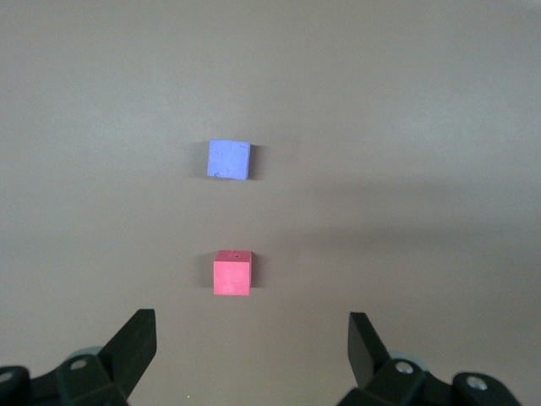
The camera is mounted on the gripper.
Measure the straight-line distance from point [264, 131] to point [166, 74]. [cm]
I'd say 18.9 centimeters.
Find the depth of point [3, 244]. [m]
Around 0.590 meters.
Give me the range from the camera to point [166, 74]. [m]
Roughly 0.548 meters from the viewpoint.
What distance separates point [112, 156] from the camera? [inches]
Roughly 22.4 inches.
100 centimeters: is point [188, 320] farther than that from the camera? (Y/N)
N.
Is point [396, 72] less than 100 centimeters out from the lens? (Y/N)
Y.
